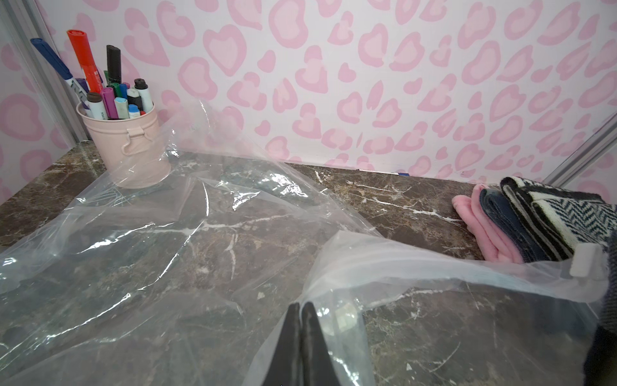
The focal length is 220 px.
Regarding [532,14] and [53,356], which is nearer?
[53,356]

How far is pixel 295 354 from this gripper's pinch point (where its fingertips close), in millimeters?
27

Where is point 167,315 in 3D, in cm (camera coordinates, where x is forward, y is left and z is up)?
(24.1, 15.0, -12.9)

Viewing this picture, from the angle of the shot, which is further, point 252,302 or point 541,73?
point 541,73

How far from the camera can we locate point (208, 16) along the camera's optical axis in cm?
35.4

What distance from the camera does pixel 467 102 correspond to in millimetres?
472

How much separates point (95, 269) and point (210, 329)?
0.163 metres

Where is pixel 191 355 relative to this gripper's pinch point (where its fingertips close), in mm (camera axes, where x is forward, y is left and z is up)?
(124, 112, -105)

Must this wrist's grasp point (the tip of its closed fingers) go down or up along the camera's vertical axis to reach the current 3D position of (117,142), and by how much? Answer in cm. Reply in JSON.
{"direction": "up", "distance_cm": 11.7}

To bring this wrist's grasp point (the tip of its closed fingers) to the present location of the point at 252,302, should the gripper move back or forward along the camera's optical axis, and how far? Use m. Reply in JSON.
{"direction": "forward", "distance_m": 0.170}

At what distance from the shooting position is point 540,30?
15.65 inches

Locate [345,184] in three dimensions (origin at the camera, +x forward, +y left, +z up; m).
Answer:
(0.475, -0.097, 0.017)

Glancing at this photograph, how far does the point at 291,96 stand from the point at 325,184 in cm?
18.3

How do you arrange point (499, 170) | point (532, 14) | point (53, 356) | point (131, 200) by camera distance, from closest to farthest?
1. point (53, 356)
2. point (131, 200)
3. point (532, 14)
4. point (499, 170)

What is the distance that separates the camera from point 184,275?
277 millimetres

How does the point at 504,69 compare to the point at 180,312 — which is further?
the point at 504,69

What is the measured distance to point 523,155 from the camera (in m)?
0.565

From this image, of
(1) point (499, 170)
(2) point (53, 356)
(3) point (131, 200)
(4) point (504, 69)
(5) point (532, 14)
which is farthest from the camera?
(1) point (499, 170)

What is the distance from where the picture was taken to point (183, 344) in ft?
0.736

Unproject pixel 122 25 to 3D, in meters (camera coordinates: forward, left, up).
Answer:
(0.352, 0.293, 0.255)

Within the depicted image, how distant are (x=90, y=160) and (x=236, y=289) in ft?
1.186

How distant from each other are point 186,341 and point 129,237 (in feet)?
0.524

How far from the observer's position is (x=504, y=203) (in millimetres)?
395

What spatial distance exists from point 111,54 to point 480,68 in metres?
0.631

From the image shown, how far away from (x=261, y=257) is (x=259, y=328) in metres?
0.090

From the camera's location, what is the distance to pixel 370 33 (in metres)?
0.384

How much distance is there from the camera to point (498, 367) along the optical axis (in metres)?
0.266
